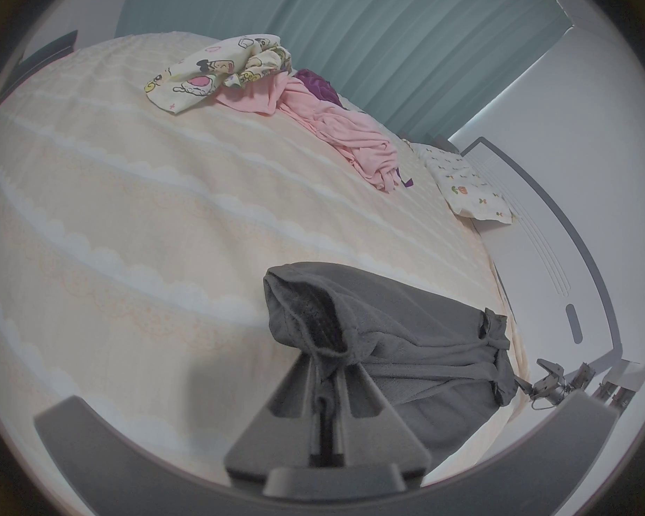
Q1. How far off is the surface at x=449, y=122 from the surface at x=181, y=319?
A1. approx 1.901m

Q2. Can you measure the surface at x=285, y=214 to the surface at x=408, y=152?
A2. My estimate is 0.955m.

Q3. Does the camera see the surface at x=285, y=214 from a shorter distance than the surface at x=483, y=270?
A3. Yes

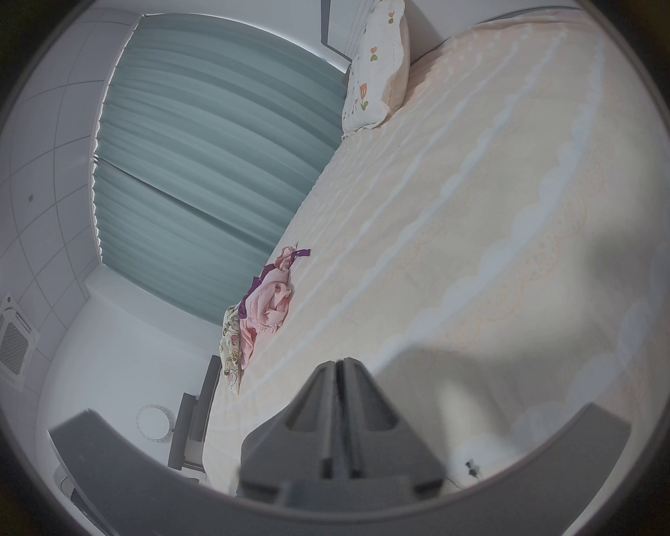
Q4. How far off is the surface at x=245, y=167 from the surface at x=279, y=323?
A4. approx 1.397m

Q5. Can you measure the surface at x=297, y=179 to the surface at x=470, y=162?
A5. My estimate is 1.438m.

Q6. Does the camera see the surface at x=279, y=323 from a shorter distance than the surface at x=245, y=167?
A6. Yes

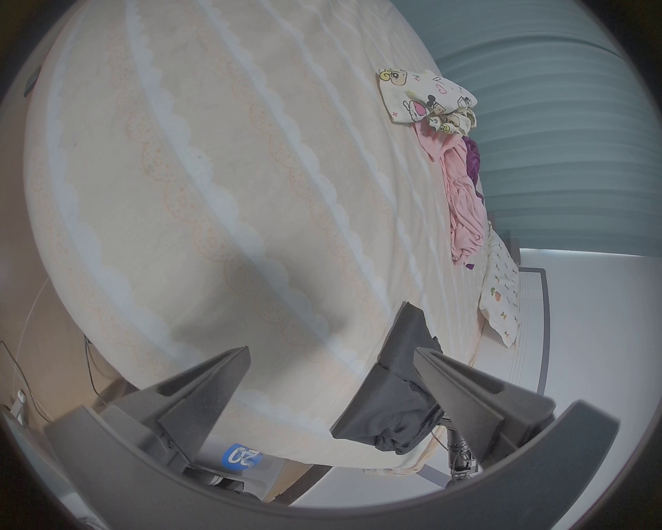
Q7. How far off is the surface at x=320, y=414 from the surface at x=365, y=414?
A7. approx 0.062m

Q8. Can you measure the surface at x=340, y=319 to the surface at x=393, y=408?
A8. My estimate is 0.164m.

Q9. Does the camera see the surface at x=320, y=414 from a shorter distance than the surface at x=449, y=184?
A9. Yes

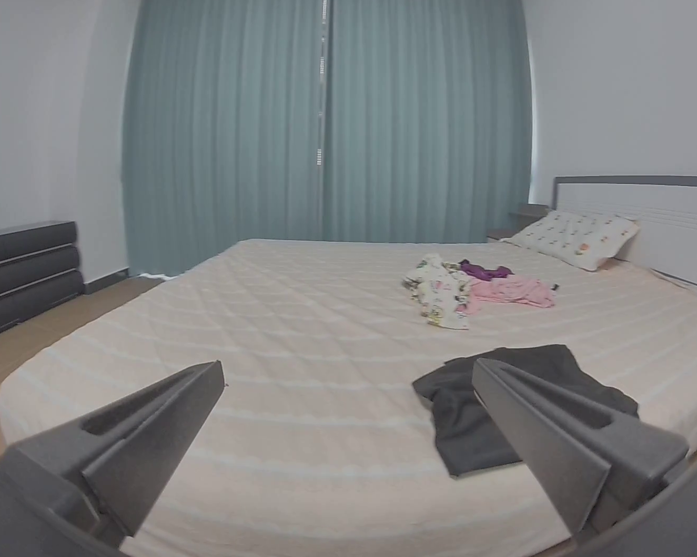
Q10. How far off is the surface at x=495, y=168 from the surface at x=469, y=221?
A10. approx 0.456m

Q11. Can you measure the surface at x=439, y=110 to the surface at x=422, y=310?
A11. My estimate is 1.646m.

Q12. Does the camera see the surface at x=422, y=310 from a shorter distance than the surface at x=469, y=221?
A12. Yes

